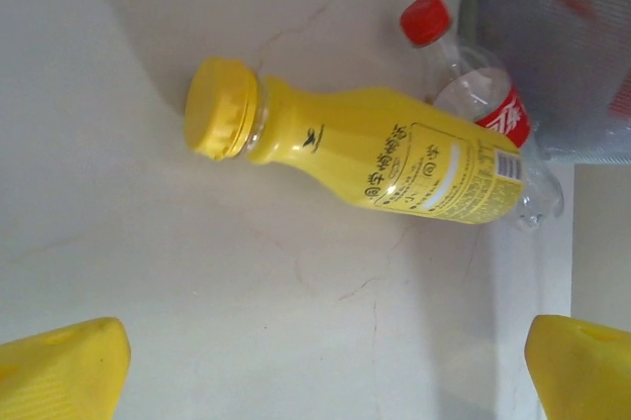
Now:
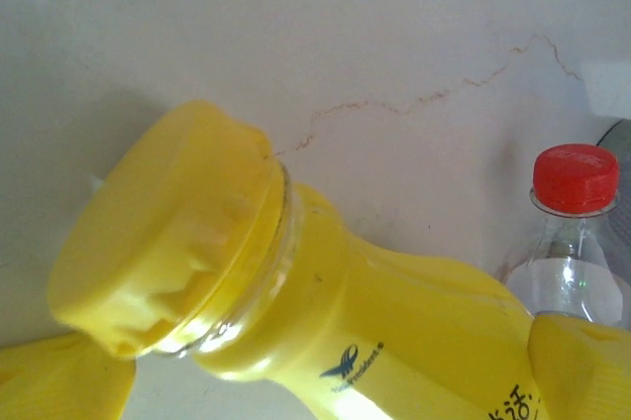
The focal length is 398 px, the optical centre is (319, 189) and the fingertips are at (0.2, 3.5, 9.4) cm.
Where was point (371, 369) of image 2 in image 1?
[323, 137]
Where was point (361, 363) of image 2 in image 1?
[318, 135]
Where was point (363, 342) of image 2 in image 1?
[315, 126]
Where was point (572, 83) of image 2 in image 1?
out of view
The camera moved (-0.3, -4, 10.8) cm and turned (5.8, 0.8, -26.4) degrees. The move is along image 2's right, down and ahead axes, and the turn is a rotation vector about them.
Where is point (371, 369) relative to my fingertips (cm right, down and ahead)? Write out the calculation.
In image 1: (323, 137)
Lens distortion: small
Without the rotation = (323, 137) rotated by (-5.8, -0.8, 26.4) degrees = (331, 182)
Shift in y = 182 - 369 = -187 px
Pixels from centre = 182 - 189 = -7 px
Depth = (focal length * move down - pixels from centre * move ahead) / shift = (398 * (-4) - (-7) * 10.8) / (-187) = (-1592 - (-75.6)) / (-187) = -1516.4 / (-187) = 8.1 cm
Right of the camera = (x - centre x) * depth / focal length = (371 - 319) * 8.1 / 398 = 1.1 cm
Down from the camera = (y - centre y) * depth / focal length = (369 - 189) * 8.1 / 398 = 3.7 cm
From the fingertips = (right, down, depth) - fingertips = (1.1, 3.7, 8.1) - (0.2, 3.5, 9.4) = (0.9, 0.2, -1.3) cm
Is that point where the fingertips would close? yes
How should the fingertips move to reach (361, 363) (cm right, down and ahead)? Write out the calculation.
In image 1: (318, 135)
Lens distortion: small
Without the rotation = (318, 135) rotated by (-5.8, -0.8, 26.4) degrees = (327, 178)
Shift in y = 178 - 363 = -185 px
Pixels from centre = 178 - 189 = -11 px
Depth = (focal length * move down - pixels from centre * move ahead) / shift = (398 * (-4) - (-11) * 10.8) / (-185) = (-1592 - (-118.8)) / (-185) = -1473.2 / (-185) = 8.0 cm
Right of the camera = (x - centre x) * depth / focal length = (361 - 319) * 8.0 / 398 = 0.8 cm
Down from the camera = (y - centre y) * depth / focal length = (363 - 189) * 8.0 / 398 = 3.5 cm
From the fingertips = (right, down, depth) - fingertips = (0.8, 3.5, 8.0) - (0.2, 3.5, 9.4) = (0.6, 0.0, -1.4) cm
Is that point where the fingertips would close? yes
